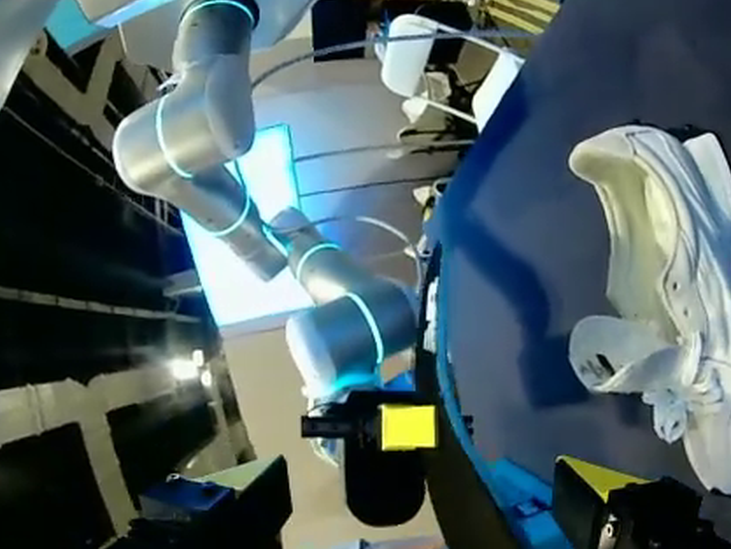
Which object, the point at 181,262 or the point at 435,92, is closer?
the point at 435,92

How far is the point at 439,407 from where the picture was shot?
0.17 metres

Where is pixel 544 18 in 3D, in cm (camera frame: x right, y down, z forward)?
(75.3, -124.1, 128.0)

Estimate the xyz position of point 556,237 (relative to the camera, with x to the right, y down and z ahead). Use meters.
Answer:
(0.249, -0.055, 0.442)

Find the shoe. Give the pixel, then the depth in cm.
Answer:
[689, 297], 14.9 cm

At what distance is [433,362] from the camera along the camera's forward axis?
182 millimetres

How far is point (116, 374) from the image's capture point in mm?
4281

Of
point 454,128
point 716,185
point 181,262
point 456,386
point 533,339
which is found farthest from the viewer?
point 181,262

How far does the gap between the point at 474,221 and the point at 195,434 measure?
6599 mm

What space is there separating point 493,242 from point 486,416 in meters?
0.43

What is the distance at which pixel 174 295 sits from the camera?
19.410ft

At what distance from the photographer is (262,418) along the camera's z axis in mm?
2330

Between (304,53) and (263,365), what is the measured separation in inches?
87.95

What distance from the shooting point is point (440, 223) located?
3.120ft

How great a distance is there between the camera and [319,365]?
0.46 m

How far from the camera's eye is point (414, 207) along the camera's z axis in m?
2.32

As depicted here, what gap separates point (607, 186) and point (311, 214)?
2.13 m

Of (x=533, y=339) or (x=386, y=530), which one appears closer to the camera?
(x=533, y=339)
